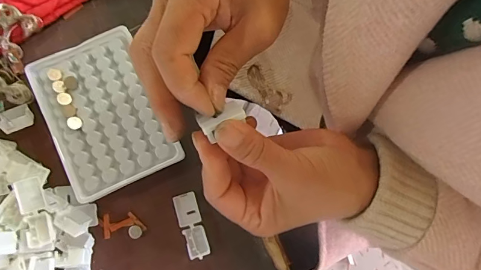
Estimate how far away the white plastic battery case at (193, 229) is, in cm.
31.5
